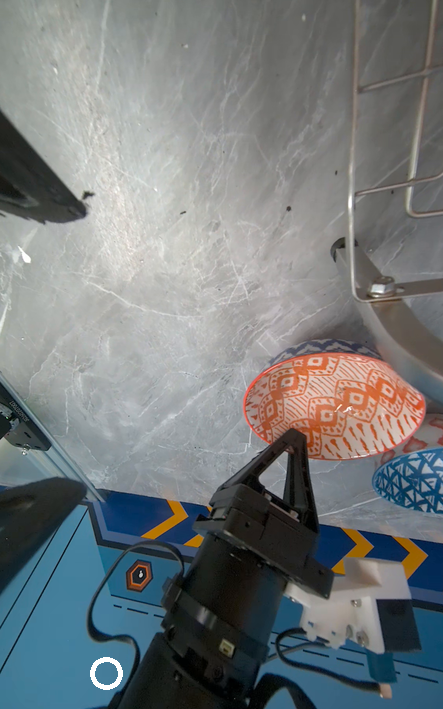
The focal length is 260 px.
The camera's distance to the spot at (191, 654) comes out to 14 centimeters.
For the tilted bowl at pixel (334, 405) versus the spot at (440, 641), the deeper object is the spot at (440, 641).
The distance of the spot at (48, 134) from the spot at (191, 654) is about 31 centimeters.
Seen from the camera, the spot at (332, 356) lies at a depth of 18 centimeters.
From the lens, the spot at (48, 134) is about 16 centimeters away.
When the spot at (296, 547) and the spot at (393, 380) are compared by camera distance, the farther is the spot at (393, 380).
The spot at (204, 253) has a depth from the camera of 19 centimeters.
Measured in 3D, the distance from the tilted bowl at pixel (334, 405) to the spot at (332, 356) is 8 centimeters.
